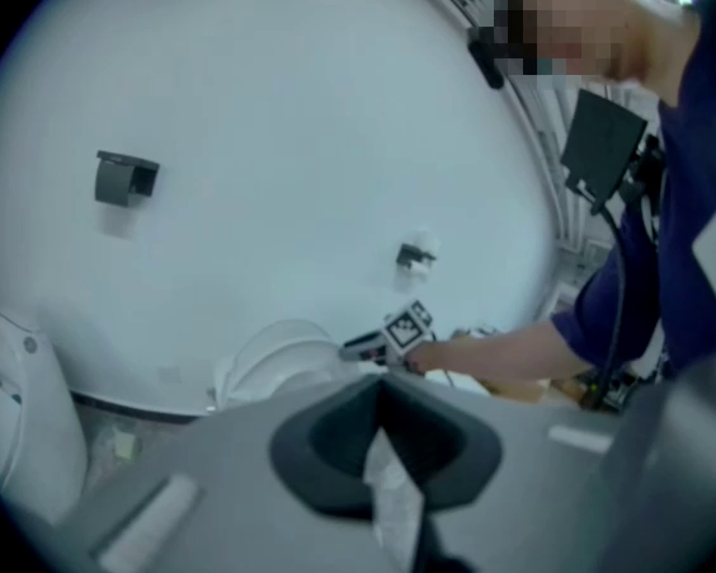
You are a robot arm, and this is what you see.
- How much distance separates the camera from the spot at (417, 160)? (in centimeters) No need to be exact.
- 72 cm
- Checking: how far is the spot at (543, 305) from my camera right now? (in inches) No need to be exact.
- 133 in
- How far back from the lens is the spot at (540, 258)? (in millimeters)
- 2109 mm
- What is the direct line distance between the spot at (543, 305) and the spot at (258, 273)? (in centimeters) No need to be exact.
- 552 cm
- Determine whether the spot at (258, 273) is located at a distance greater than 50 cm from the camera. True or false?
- True
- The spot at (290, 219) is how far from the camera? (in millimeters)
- 609 mm
